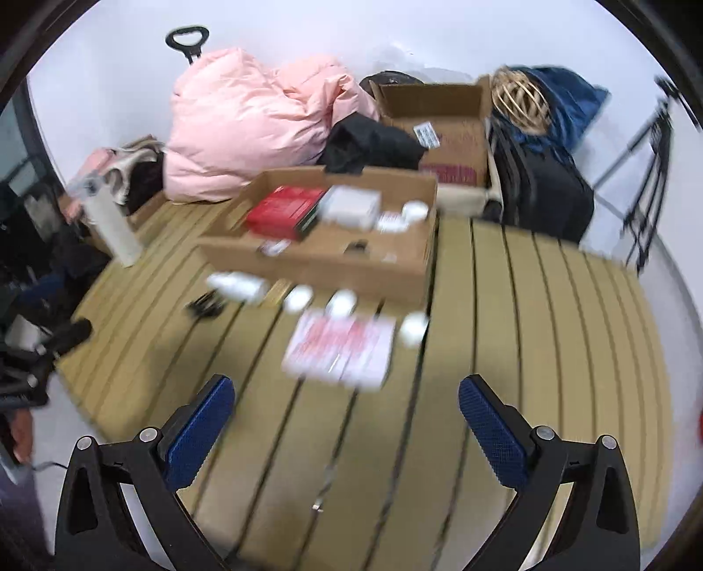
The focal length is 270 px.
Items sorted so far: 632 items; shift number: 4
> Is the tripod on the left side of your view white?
No, the tripod is black and stands on the right side of the view.
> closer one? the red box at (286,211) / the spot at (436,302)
The spot at (436,302).
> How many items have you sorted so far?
I have sorted 632 items so far.
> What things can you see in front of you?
Cardboard boxes, a red box, white round items, a white bottle, a printed packet, a puffy bundle, a tripod
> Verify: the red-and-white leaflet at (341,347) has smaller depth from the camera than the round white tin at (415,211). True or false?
True.
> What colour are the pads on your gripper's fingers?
Dark blue
